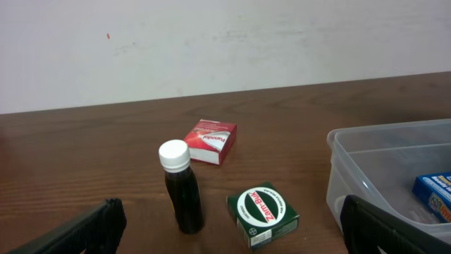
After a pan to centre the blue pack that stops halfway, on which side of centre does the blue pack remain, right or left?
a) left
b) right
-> b
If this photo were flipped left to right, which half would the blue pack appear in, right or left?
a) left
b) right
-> a
